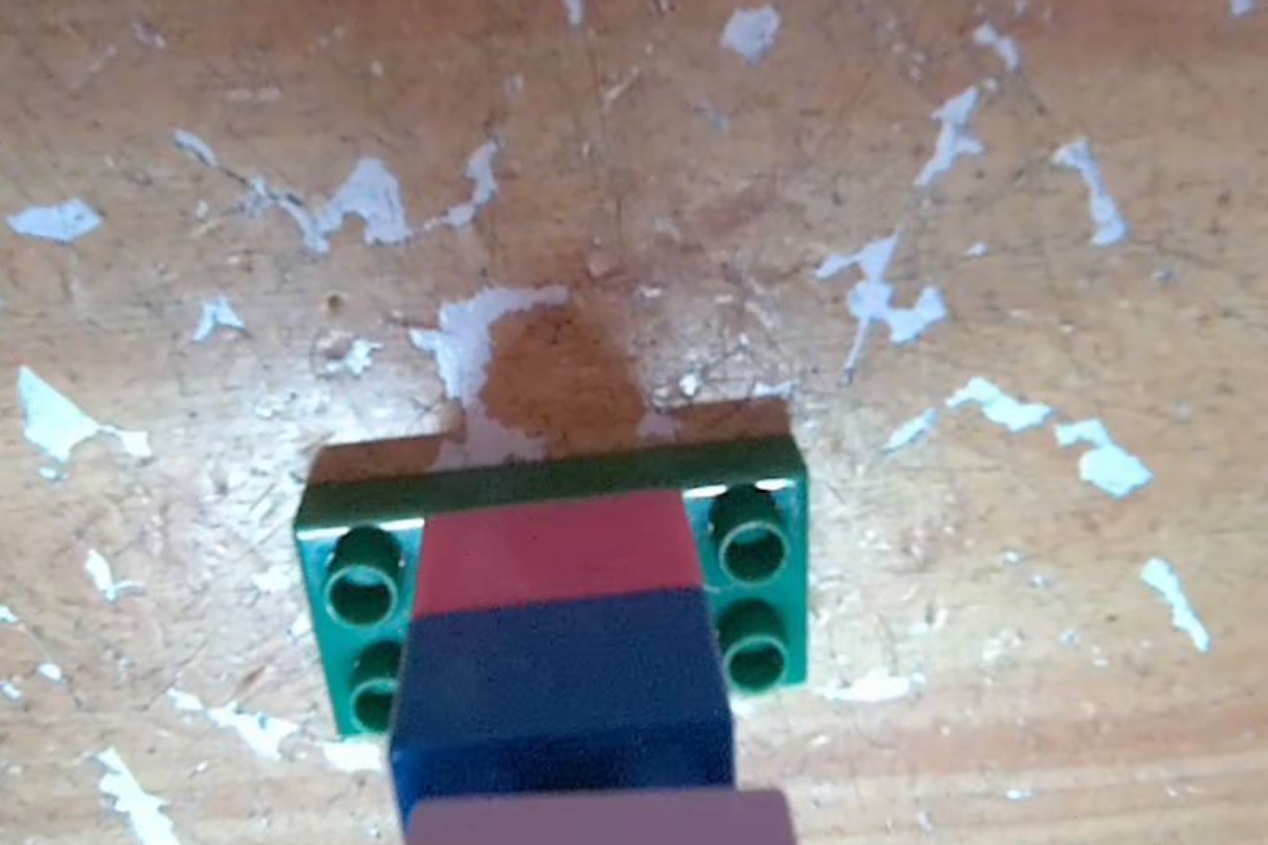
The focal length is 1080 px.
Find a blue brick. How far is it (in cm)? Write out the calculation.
Position in the image: (562, 696)
Opposite edges: (397, 712), (726, 685)
Size in the image = sqrt((726 - 397)**2 + (712 - 685)**2) = 330 px
Actual size ~ 3.1 cm
Depth = focal length * actual size / size in the image = 1080 * 3.1 / 330 = 10.1 cm
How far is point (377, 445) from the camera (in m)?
0.136
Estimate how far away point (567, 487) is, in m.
0.134
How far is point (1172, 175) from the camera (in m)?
0.129
